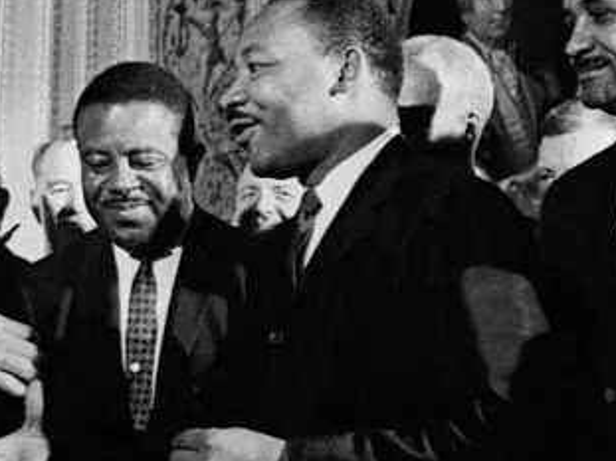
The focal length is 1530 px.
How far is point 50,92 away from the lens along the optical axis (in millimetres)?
6980

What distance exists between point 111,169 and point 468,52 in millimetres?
883

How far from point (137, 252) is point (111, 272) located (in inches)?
2.5

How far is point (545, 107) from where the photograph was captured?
20.0ft

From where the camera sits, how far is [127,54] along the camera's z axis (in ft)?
24.0

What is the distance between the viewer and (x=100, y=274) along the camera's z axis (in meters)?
3.00

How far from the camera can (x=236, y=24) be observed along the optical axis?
23.1 feet

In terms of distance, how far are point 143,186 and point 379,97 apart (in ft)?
1.92

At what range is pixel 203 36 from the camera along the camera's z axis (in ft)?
23.6

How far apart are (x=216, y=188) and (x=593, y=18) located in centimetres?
422

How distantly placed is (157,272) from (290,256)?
439 mm

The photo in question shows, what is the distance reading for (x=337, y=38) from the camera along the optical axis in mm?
2697

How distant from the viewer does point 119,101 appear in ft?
10.2

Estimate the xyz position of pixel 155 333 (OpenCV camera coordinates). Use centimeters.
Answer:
(-29, 19, 289)

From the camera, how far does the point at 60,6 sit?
711 centimetres

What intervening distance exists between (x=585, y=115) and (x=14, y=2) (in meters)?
3.58

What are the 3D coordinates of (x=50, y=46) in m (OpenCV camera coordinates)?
(-1.20, -0.86, 7.05)

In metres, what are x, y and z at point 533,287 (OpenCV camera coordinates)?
(0.34, 0.09, 2.32)
